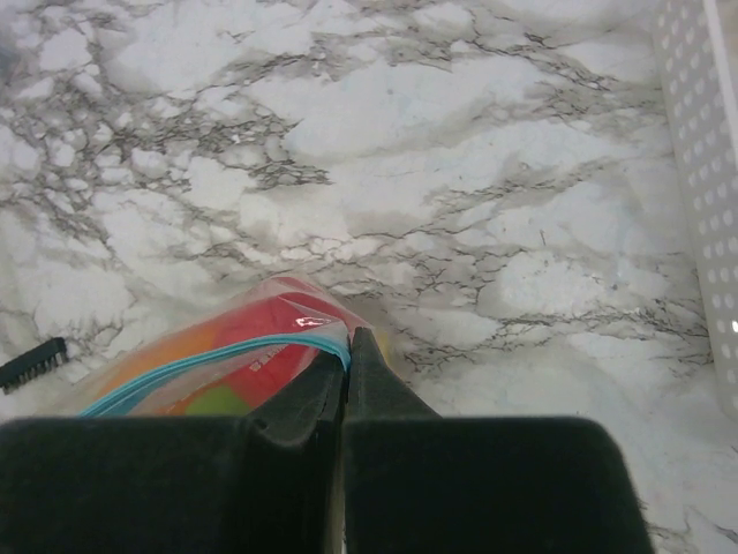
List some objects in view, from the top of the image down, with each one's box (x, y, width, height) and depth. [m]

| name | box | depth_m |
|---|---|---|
| white plastic basket | [653, 0, 85, 419] | 0.249 |
| black brush | [0, 337, 68, 55] | 0.386 |

